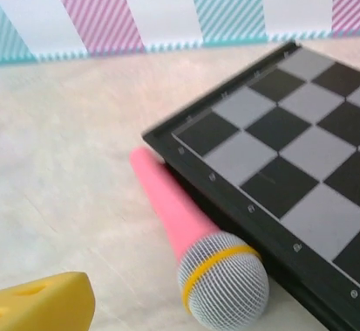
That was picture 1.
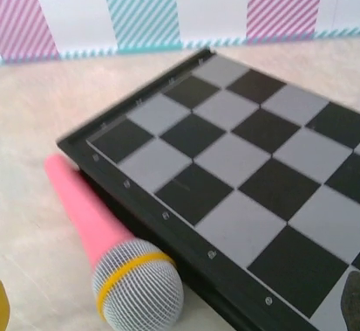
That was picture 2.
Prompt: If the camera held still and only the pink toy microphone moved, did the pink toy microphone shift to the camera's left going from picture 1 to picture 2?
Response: yes

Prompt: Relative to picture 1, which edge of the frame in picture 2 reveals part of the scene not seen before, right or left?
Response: right

